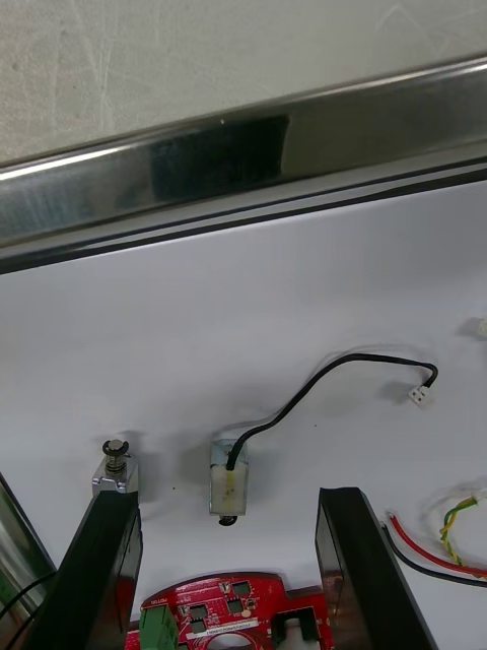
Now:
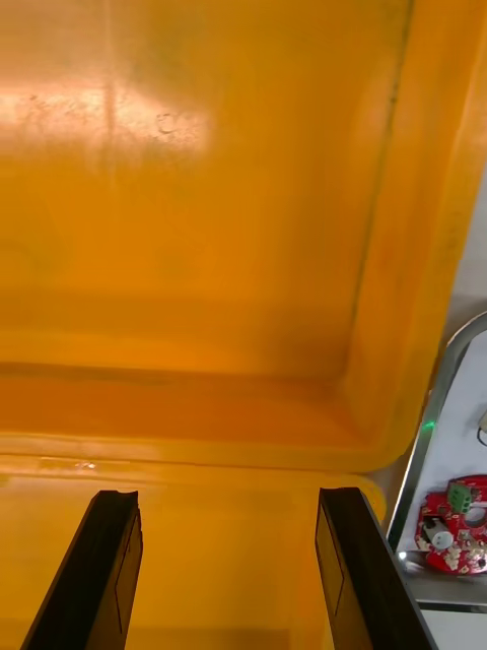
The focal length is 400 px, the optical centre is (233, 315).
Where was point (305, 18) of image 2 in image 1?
out of view
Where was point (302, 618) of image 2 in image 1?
out of view
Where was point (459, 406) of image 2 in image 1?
[39, 481]
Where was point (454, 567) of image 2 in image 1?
out of view
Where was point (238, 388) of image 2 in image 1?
out of view
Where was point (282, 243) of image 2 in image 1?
out of view
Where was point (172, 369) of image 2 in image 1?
out of view
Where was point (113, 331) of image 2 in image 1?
out of view
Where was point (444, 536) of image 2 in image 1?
out of view
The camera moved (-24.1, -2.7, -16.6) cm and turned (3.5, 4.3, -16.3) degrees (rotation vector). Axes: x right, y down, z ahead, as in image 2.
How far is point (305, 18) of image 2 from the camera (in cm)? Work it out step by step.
In image 1: out of view, so can't triangulate
Depth ≈ 20.0 cm
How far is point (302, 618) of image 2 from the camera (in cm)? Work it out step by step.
In image 1: out of view, so can't triangulate
Depth ≈ 33.9 cm
